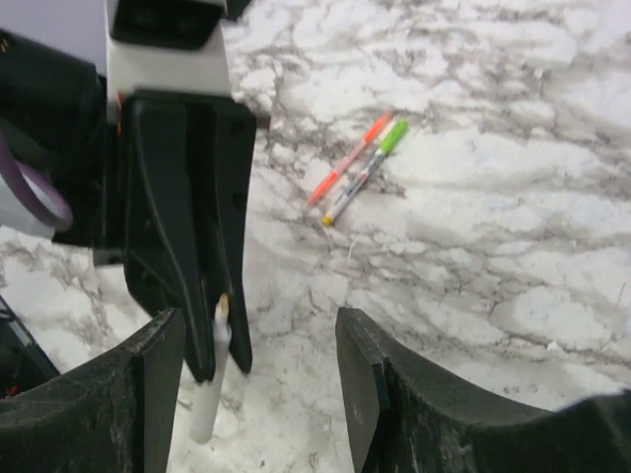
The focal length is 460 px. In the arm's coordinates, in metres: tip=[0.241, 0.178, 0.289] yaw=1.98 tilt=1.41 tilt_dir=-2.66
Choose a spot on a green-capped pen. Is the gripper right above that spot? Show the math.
Green-capped pen: pixel (367, 168)
Spot straight below the gripper: (405, 437)
Offset right in the picture: about 0.000 m
Offset up in the picture: about 0.266 m
Picture right, in the arm's axes = (cos(yaw), sin(yaw)) = (cos(1.98), sin(1.98)) = (-0.398, 0.917)
Picture up, in the arm's axes = (-sin(yaw), cos(yaw)) = (-0.917, -0.398)
Move = offset right * picture right + offset up * picture up = 0.000 * (-0.398, 0.917) + 0.266 * (-0.917, -0.398) = (-0.244, -0.106) m
Goal = tip + move = (0.241, 0.178) + (-0.244, -0.106) = (-0.003, 0.072) m
Distance to move = sqrt((-0.244)^2 + (-0.106)^2) = 0.266 m
Lined up (within 0.02 m)? 0.266 >= 0.02, so no
